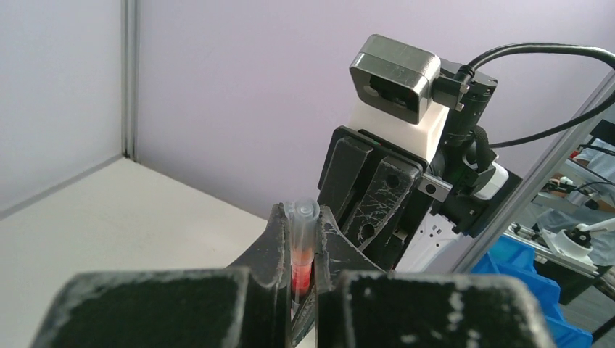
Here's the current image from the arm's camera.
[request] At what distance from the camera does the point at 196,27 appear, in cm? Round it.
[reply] 75 centimeters
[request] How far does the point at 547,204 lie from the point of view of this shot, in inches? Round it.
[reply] 32 inches
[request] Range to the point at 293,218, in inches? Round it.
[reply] 5 inches
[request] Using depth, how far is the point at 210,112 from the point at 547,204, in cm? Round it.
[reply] 93 centimeters
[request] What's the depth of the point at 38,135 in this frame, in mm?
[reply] 672 millimeters
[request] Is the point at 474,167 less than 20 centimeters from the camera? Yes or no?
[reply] No
